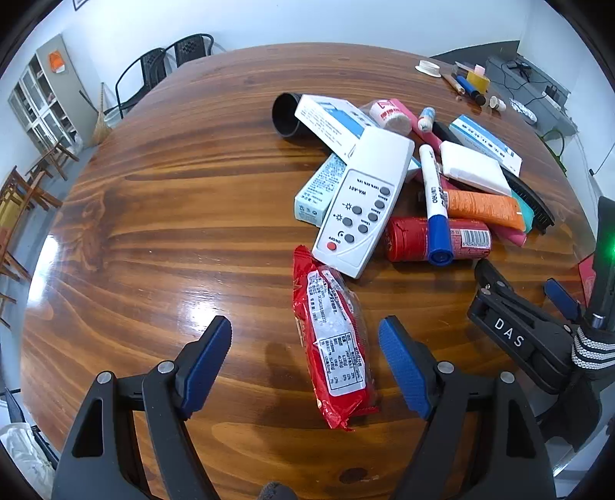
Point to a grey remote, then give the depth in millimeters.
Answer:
(365, 200), 140 millimeters

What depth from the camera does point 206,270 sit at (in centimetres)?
17.1

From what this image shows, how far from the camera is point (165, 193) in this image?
0.704 ft

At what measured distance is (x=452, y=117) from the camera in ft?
0.882

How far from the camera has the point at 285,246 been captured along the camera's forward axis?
17.7 cm

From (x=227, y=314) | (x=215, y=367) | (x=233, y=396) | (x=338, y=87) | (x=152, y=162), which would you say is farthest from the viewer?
(x=338, y=87)

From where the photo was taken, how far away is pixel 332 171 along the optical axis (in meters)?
0.176

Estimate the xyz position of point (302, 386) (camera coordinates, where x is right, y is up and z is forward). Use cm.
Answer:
(0.0, -8.0, 13.2)

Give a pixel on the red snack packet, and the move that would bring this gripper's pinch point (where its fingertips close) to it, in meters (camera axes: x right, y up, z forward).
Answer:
[334, 346], offset (0.017, -0.012, -0.012)

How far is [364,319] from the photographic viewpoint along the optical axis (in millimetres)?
148

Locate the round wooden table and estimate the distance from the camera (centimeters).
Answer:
(162, 215), 20.1 centimeters

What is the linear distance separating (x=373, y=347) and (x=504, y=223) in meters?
0.161

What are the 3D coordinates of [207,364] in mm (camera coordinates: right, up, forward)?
(-37, -41, 80)

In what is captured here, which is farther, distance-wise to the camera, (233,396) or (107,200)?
(107,200)

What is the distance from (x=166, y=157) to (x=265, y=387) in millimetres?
281

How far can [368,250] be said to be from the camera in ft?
0.466

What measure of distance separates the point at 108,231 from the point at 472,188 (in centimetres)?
38.6

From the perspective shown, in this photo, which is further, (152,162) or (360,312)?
(152,162)

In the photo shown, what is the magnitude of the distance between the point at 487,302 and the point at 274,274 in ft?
0.454

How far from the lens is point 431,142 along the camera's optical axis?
0.678ft
